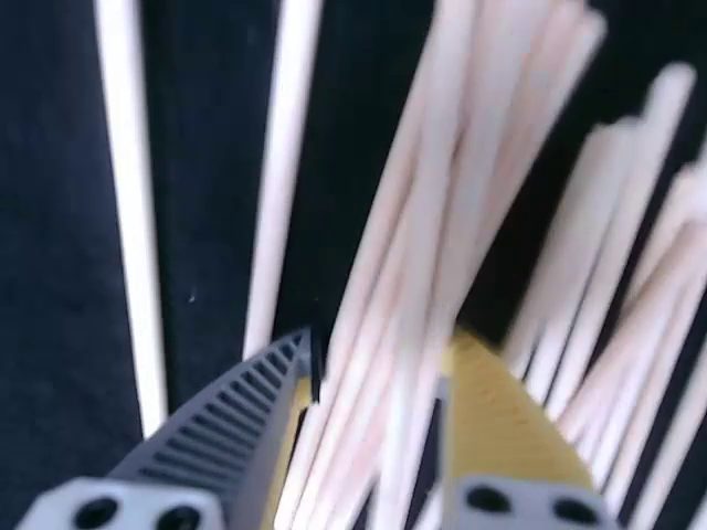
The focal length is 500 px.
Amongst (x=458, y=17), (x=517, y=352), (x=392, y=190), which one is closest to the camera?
(x=458, y=17)

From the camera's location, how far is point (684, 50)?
92mm

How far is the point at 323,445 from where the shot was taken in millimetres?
152

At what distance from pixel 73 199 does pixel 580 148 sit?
0.362 feet

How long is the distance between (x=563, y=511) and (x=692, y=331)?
0.263ft

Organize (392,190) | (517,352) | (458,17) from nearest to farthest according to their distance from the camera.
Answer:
(458,17)
(392,190)
(517,352)

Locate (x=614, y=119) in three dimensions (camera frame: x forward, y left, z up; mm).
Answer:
(100, -54, 27)

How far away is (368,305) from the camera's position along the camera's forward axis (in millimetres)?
127

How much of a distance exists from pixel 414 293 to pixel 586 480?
53 millimetres

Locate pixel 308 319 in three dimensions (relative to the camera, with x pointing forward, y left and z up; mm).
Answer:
(135, 9, -16)

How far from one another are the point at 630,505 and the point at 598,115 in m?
0.144

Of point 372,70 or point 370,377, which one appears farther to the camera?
point 370,377

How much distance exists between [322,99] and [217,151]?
2.5 cm

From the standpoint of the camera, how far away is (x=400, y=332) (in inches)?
4.95

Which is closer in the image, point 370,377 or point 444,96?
point 444,96

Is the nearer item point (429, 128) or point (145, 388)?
point (429, 128)

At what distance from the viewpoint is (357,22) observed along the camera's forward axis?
0.309ft

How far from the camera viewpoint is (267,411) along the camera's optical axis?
97 mm

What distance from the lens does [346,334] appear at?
0.132 m

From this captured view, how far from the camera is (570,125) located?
100 millimetres

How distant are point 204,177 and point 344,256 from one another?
3.8 centimetres

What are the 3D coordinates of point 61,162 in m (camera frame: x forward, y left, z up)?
(0.109, 0.061, 0.021)

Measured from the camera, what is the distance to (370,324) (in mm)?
128
